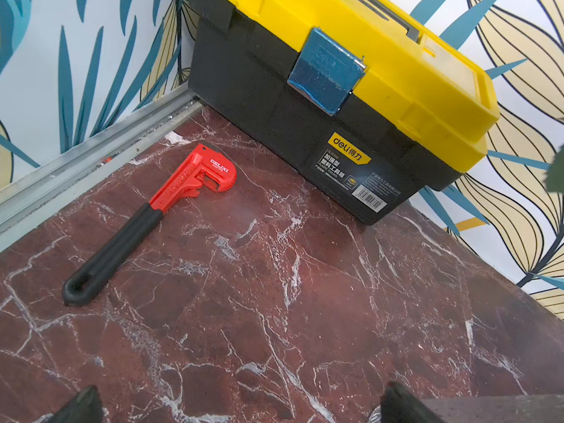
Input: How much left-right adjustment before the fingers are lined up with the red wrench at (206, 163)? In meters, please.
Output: Left: 0.040 meters
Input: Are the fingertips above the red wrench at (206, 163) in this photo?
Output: No
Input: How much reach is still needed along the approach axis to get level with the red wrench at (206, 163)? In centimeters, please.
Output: Around 26.5 centimeters
